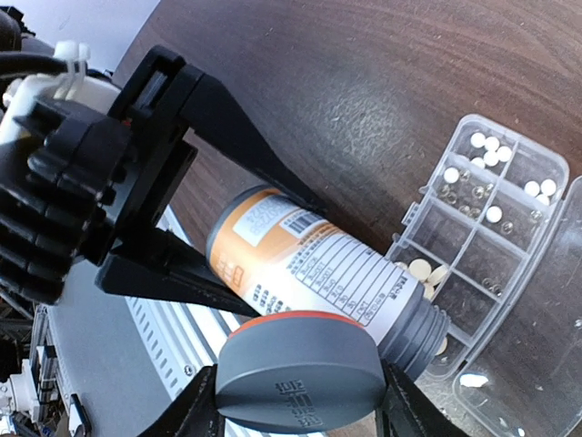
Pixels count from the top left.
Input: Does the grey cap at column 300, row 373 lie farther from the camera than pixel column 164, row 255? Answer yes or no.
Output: No.
